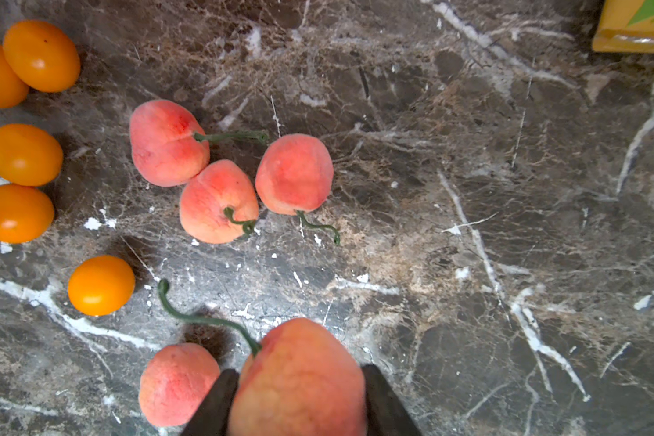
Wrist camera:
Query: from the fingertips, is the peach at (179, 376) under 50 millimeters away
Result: nope
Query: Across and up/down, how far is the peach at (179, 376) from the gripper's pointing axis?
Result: 69 millimeters left; 64 millimeters down
